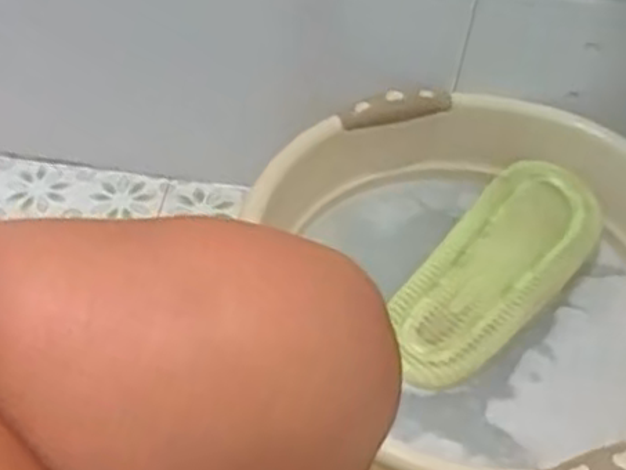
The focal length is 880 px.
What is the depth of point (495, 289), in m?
0.769
